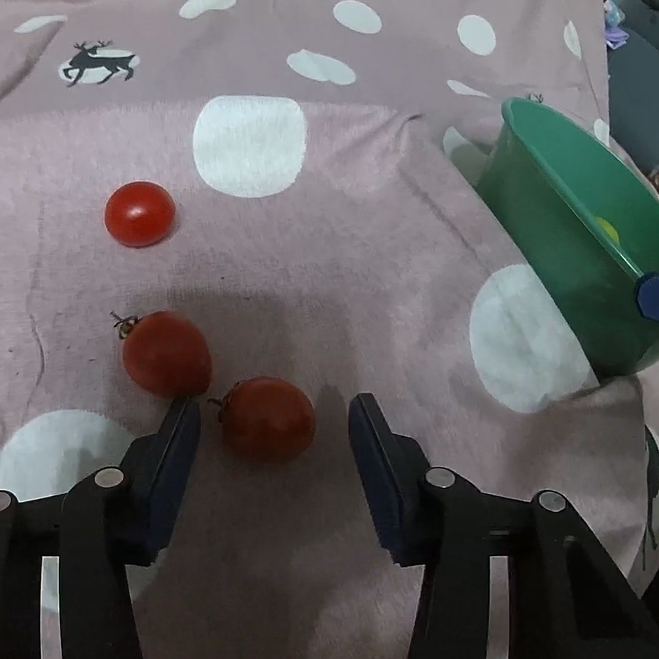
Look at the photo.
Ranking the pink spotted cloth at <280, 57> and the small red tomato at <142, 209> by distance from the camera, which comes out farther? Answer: The pink spotted cloth is more distant.
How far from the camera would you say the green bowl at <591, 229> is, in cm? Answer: Somewhere near 12.6 cm.
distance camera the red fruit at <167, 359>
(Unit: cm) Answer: It's 11.9 cm away.
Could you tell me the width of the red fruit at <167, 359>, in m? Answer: I'd say 0.029 m.
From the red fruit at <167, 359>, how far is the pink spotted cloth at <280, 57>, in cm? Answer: That's roughly 31.4 cm.
